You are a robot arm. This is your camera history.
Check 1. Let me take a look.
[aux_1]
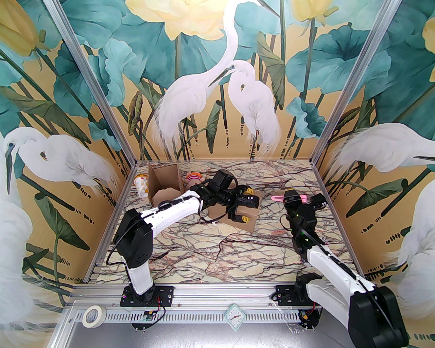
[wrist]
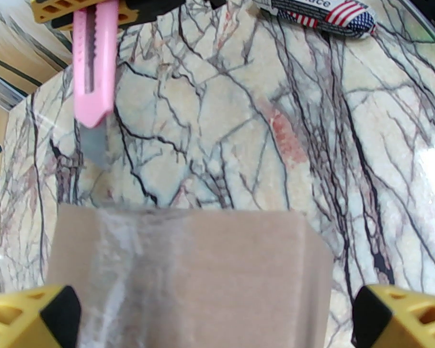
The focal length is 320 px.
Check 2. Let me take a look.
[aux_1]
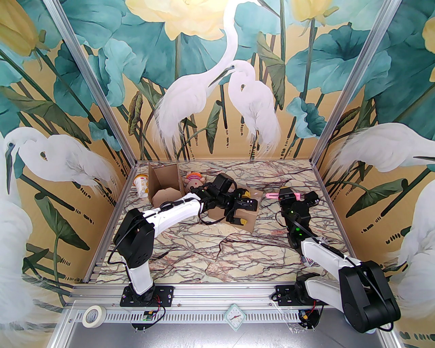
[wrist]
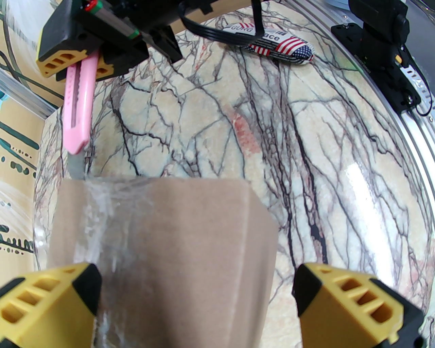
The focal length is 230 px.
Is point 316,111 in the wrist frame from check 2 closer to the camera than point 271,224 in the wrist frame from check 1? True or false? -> false
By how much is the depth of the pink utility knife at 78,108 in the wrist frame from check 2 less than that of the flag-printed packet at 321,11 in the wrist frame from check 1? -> 17.6 centimeters
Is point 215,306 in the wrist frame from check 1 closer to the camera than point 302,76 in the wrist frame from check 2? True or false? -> true
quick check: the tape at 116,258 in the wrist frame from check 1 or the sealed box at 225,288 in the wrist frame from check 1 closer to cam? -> the sealed box
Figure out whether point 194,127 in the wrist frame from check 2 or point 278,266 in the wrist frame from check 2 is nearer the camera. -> point 278,266 in the wrist frame from check 2
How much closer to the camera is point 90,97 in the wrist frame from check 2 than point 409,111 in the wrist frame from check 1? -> 13.5 centimeters
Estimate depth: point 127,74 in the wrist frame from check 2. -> ~43.7 centimeters
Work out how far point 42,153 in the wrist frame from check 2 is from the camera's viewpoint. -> ~48.1 centimeters
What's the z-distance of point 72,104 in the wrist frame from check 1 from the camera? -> ~46.6 centimeters
